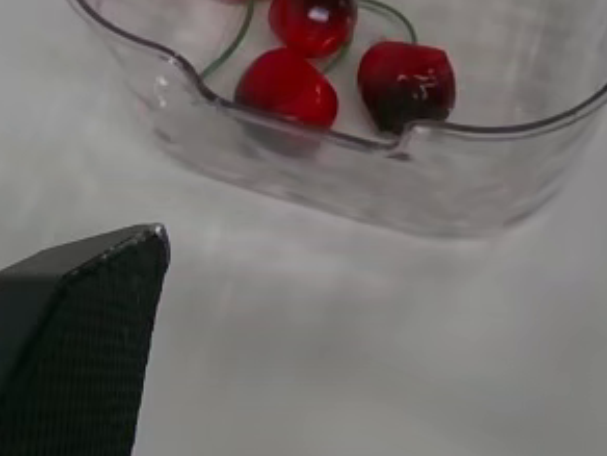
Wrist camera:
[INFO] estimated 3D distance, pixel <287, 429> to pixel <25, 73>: 6 inches
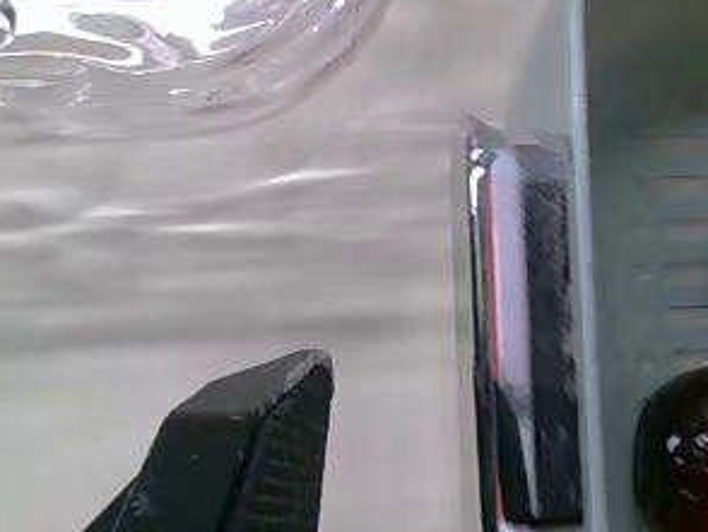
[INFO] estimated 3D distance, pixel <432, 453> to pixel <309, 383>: 2 inches
